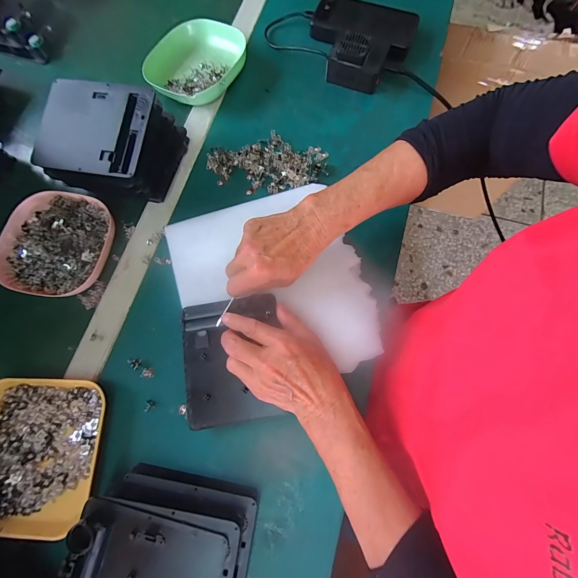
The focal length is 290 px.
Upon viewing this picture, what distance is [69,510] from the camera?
11.47 inches

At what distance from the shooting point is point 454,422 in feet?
0.743

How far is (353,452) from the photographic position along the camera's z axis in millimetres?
259

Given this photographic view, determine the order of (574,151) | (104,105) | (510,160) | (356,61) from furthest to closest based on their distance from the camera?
(356,61) → (104,105) → (510,160) → (574,151)

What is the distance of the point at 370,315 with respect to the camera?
33.6cm

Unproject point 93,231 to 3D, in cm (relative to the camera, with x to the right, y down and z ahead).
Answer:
(-25.2, -7.4, 37.6)

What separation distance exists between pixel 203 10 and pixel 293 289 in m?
0.527

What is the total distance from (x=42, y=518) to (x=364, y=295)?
0.408 meters

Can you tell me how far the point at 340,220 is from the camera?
0.302 metres

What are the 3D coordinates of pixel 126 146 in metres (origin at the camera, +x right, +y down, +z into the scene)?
(-0.185, -0.162, 0.332)

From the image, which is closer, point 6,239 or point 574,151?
point 574,151

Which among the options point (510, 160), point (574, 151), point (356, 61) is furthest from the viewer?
point (356, 61)

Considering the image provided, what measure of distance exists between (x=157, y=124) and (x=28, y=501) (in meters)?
0.445

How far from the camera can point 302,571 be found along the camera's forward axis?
0.279 metres

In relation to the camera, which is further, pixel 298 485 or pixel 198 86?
pixel 198 86

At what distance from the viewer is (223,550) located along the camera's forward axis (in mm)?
252

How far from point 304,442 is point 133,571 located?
0.179 metres

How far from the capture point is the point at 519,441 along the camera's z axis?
0.605 ft

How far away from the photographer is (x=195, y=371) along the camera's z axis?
323 mm

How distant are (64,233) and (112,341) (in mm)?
150

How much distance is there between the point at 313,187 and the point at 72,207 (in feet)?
1.036

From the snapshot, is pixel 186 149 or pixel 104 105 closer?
pixel 104 105

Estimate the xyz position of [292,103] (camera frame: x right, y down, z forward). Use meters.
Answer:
(0.005, -0.275, 0.432)
